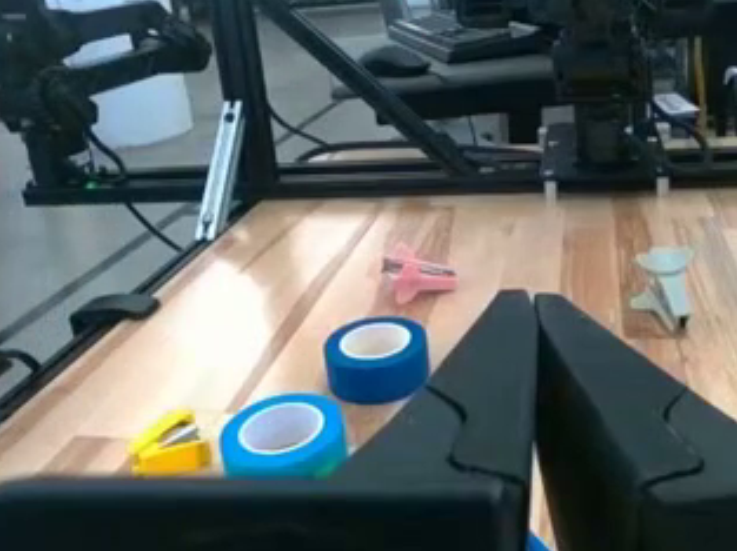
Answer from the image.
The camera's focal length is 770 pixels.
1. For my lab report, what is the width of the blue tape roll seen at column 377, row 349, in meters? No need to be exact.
Approx. 0.06 meters
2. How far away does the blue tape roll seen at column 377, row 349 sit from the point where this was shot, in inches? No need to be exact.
Approx. 18 inches
